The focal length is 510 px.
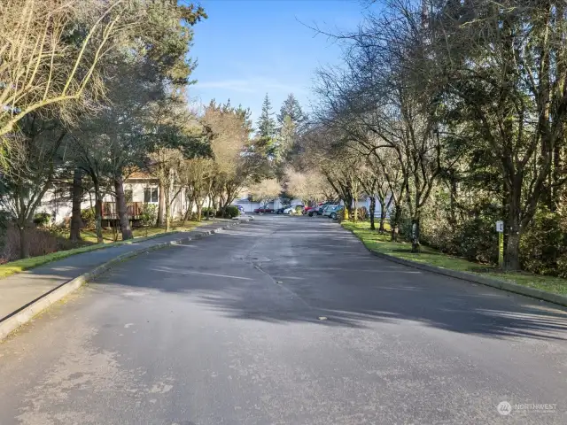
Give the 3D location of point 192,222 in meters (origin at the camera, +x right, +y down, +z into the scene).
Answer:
(-7.76, 0.87, 43.50)

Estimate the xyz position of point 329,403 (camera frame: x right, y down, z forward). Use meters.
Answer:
(0.41, 1.70, 4.53)

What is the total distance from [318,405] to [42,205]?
120ft

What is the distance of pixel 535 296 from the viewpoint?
9930 millimetres

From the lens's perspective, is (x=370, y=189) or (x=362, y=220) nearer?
(x=370, y=189)

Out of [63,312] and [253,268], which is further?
[253,268]

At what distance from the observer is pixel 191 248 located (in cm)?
2188

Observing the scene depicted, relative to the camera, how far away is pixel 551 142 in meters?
12.2

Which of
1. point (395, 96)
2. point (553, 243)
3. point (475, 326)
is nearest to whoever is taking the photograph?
point (475, 326)

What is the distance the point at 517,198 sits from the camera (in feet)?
44.3

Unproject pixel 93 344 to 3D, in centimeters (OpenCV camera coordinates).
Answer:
(-244, 170, 654)

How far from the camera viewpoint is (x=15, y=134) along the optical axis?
13.5 meters

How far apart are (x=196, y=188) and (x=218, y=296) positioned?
33612 mm

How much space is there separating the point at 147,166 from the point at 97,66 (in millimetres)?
16520

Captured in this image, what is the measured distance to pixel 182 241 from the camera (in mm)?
25422

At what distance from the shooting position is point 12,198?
2234cm

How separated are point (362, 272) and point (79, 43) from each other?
10.2 metres

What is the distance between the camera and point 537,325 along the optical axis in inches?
297

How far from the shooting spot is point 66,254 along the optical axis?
56.0ft

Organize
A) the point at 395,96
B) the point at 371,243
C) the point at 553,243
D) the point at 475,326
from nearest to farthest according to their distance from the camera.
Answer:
the point at 475,326
the point at 553,243
the point at 395,96
the point at 371,243

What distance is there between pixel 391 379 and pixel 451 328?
8.39 feet

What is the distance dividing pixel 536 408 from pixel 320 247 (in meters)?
18.1

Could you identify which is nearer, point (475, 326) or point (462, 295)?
point (475, 326)
